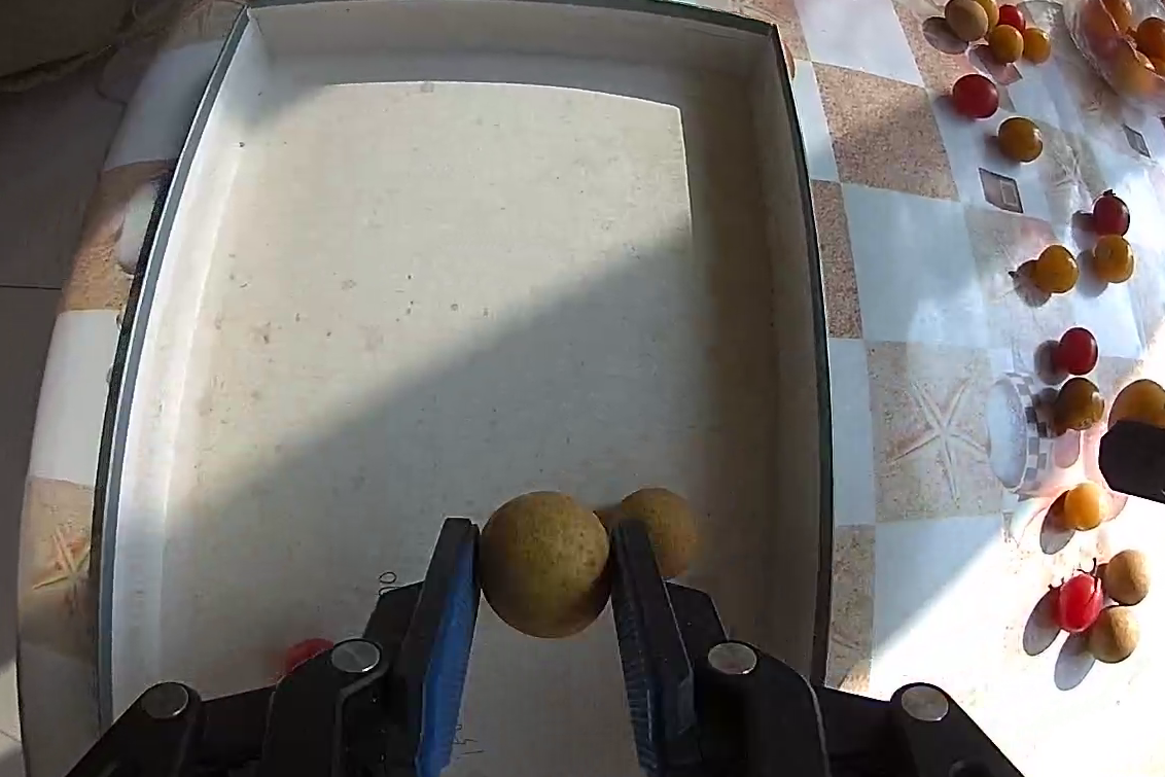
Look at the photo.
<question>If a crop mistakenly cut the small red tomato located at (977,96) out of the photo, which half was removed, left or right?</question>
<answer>right</answer>
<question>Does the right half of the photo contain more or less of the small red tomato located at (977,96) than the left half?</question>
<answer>more</answer>
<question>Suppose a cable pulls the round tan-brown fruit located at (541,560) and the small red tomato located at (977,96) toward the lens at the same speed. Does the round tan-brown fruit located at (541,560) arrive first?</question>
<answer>yes</answer>
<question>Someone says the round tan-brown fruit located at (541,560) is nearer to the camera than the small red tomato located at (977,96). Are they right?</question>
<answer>yes</answer>
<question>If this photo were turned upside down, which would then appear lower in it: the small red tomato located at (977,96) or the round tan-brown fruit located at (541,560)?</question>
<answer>the small red tomato</answer>
